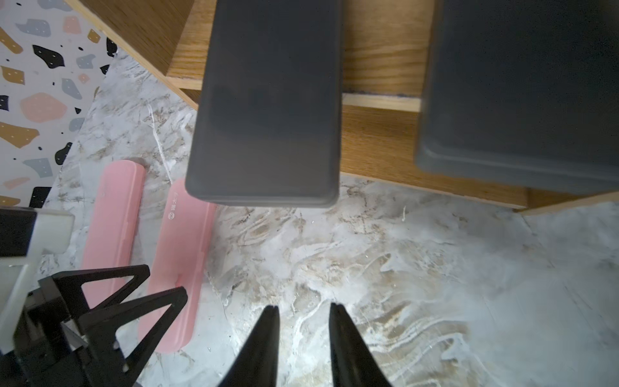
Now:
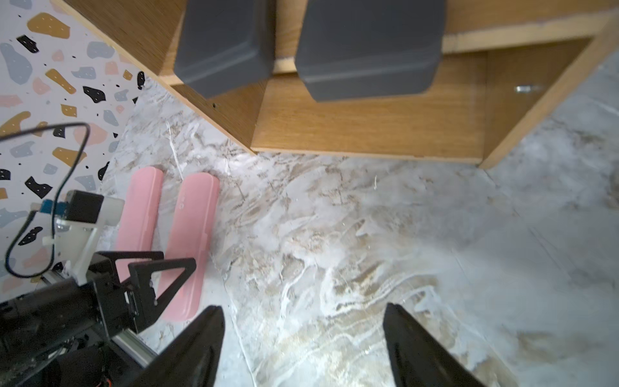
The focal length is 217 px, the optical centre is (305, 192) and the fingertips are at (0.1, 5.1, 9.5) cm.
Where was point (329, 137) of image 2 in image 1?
[356, 157]
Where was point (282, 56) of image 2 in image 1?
[360, 90]
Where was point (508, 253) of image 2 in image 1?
[541, 307]
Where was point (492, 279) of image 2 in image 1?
[523, 331]
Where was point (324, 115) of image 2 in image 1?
[350, 130]
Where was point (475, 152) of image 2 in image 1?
[519, 198]
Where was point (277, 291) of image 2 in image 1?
[288, 325]
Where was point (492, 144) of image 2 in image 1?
[541, 196]
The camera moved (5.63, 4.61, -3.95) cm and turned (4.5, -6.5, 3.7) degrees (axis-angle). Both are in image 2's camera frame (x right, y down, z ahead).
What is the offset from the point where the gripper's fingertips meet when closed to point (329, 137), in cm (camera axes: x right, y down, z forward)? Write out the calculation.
In image 1: (356, 157)
Lens distortion: small
Corrected for the turn = (356, 157) rotated by (-4.5, 6.5, -3.7) degrees = (380, 169)
Disparity in x = 380 - 329 = 51 px
Pixels from centre = 380 - 305 = 75 px
Depth = (focal length × move right - pixels from centre × move ahead) / disparity = (217 × 5.63 - 75 × (-3.95)) / 51 = (1221.71 - (-296.25)) / 51 = 1517.96 / 51 = 29.8 cm
Right of the camera ≈ 3.4 cm
Down from the camera ≈ -7.1 cm
From the fingertips = (right, down, depth) - fingertips = (3.4, -7.1, 29.8) - (0.1, 5.1, 9.5) = (3.3, -12.2, 20.3) cm
Is that point where the fingertips would close? no
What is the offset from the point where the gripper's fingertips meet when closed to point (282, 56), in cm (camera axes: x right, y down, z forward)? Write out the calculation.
In image 1: (360, 90)
Lens distortion: small
Corrected for the turn = (360, 90) rotated by (-4.5, 6.5, -3.7) degrees = (378, 103)
Disparity in x = 378 - 282 = 96 px
Pixels from centre = 378 - 305 = 73 px
Depth = (focal length × move right - pixels from centre × move ahead) / disparity = (217 × 5.63 - 73 × (-3.95)) / 96 = (1221.71 - (-288.35)) / 96 = 1510.06 / 96 = 15.7 cm
Right of the camera ≈ -1.6 cm
Down from the camera ≈ -9.2 cm
From the fingertips = (right, down, depth) - fingertips = (-1.6, -9.2, 15.7) - (0.1, 5.1, 9.5) = (-1.7, -14.3, 6.2) cm
Is that point where the fingertips would close? no
